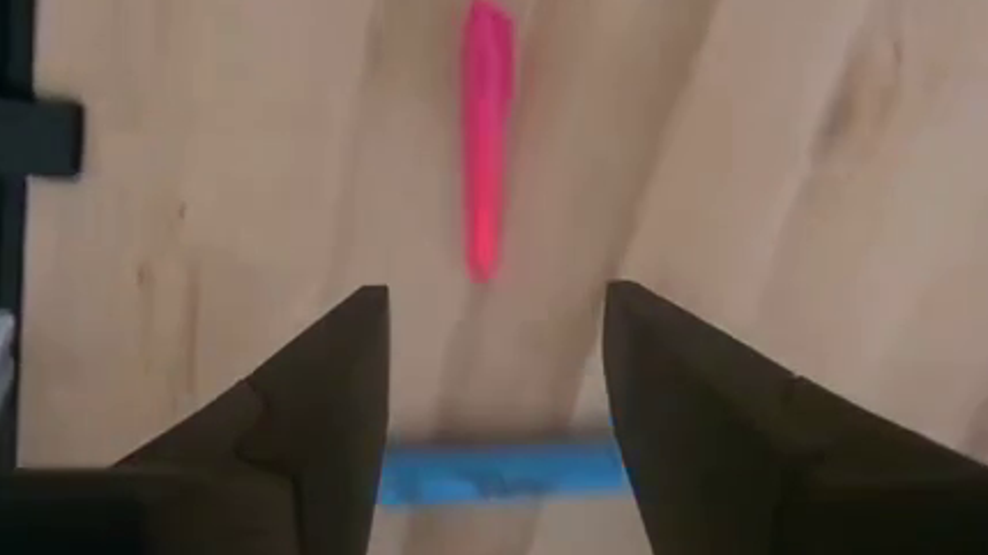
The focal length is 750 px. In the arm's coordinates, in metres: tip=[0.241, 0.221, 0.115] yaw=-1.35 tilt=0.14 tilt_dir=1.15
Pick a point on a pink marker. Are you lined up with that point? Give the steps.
Pink marker: pixel (487, 134)
Spot straight below the gripper: (510, 139)
Error right in the image ≈ -0.008 m
Error up in the image ≈ 0.002 m
Image right, in the arm's axes = (cos(yaw), sin(yaw)) = (cos(-1.35), sin(-1.35)) = (0.219, -0.976)
Image up, in the arm's axes = (-sin(yaw), cos(yaw)) = (0.976, 0.219)
Move = error right · image right + error up · image up = -0.008 · (0.219, -0.976) + 0.002 · (0.976, 0.219) = (0.000, 0.008) m
Target = tip + move = (0.241, 0.221) + (0.000, 0.008) = (0.241, 0.229) m
Length of the move = √(0.000² + 0.008²) = 0.008 m
Lined up (within 0.02 m)? 0.008 < 0.02, so yes
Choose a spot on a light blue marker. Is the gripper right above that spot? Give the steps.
Light blue marker: pixel (494, 464)
Spot straight below the gripper: (510, 139)
Error right in the image ≈ -0.002 m
Error up in the image ≈ -0.111 m
Image right, in the arm's axes = (cos(yaw), sin(yaw)) = (cos(-1.35), sin(-1.35)) = (0.219, -0.976)
Image up, in the arm's axes = (-sin(yaw), cos(yaw)) = (0.976, 0.219)
Move = error right · image right + error up · image up = -0.002 · (0.219, -0.976) + (-0.111) · (0.976, 0.219) = (-0.109, -0.022) m
Target = tip + move = (0.241, 0.221) + (-0.109, -0.022) = (0.132, 0.199) m
Length of the move = √((-0.109)² + (-0.022)²) = 0.111 m
Lined up (within 0.02 m)? 0.111 ≥ 0.02, so no
